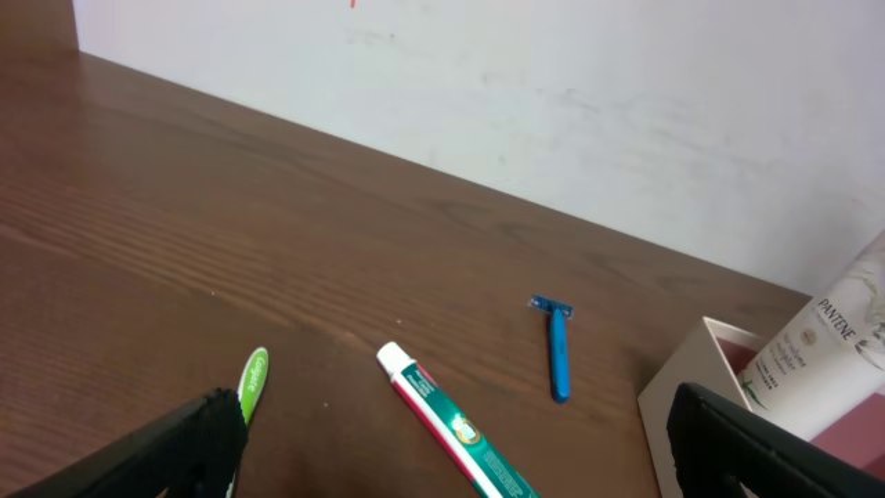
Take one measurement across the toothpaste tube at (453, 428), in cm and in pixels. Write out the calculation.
Real span ≈ 2.0 cm
Edge pixels: (439, 442), (465, 418)
Span in pixels = √((465 - 439)² + (442 - 418)²) = 35 px
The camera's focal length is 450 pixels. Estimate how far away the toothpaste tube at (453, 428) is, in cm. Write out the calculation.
Distance = focal length · real span / span in pixels = 450 · 2.0 / 35 = 25.7 cm
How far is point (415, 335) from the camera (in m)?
0.344
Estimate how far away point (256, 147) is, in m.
0.516
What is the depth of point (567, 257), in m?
0.518
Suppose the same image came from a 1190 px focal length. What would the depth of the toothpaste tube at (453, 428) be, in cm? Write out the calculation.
Distance = focal length · real span / span in pixels = 1190 · 2.0 / 35 = 68.0 cm
